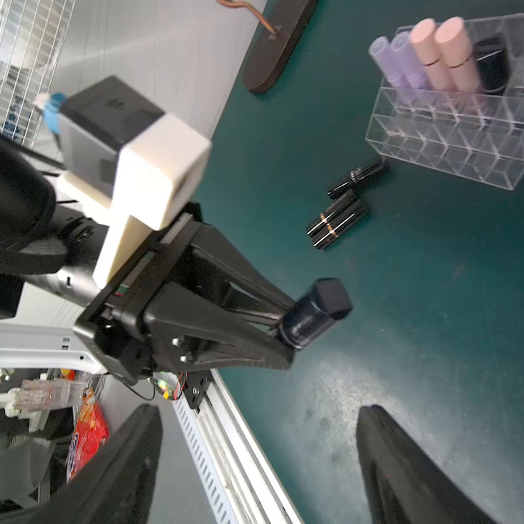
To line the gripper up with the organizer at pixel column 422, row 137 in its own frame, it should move 186 millimetres to the right and 51 millimetres up.
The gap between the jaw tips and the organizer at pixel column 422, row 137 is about 346 millimetres.
